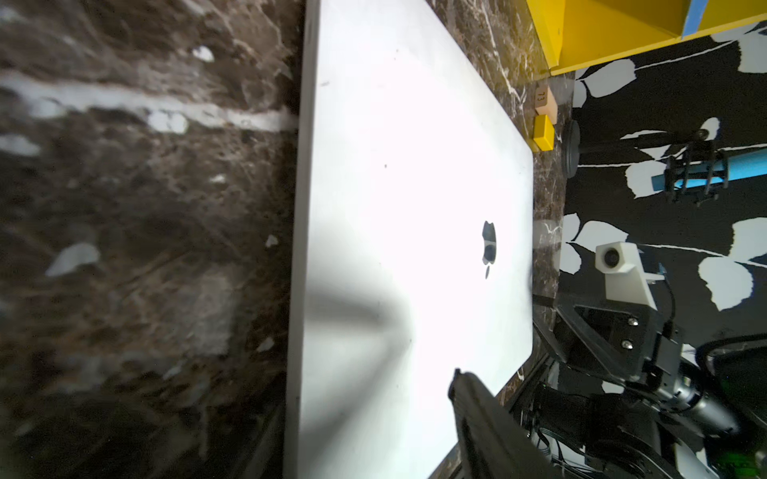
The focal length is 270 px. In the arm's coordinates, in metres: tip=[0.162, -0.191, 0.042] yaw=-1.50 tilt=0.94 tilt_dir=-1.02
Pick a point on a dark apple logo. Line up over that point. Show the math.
Dark apple logo: at (488, 230)
Spot straight below the gripper: (356, 373)
Error right in the image ≈ 0.134 m
Error up in the image ≈ 0.042 m
Image right, in the arm's axes = (cos(yaw), sin(yaw)) = (cos(-1.50), sin(-1.50)) = (0.071, -0.997)
Image up, in the arm's axes = (-sin(yaw), cos(yaw)) = (0.997, 0.071)
Move = error right × image right + error up × image up = 0.134 × (0.071, -0.997) + 0.042 × (0.997, 0.071) = (0.051, -0.131) m
Goal = tip + move = (0.162, -0.191) + (0.051, -0.131) = (0.213, -0.322) m
Distance to move = √(0.051² + (-0.131)²) = 0.141 m
Lined up to begin with (within 0.02 m)? 0.141 ≥ 0.02, so no
